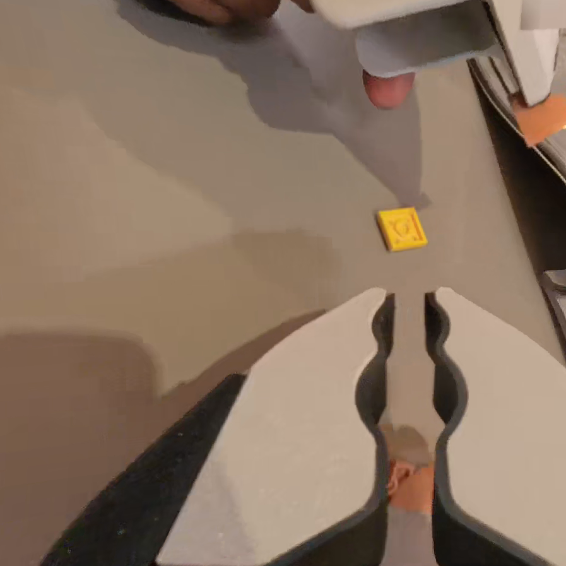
**Estimate how far the spot at (x=555, y=263) lies from the small yellow tile seen at (x=400, y=229) in the physical scene.**
3.0in

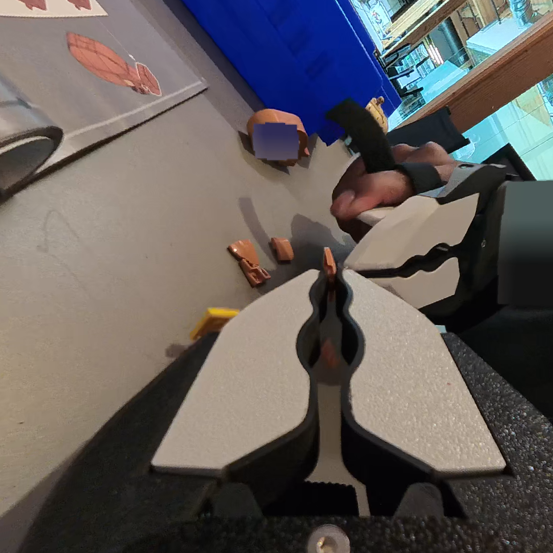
**Estimate how far the spot at (x=38, y=314) lies from the spot at (x=549, y=55) in the physical scene.**
77.4in

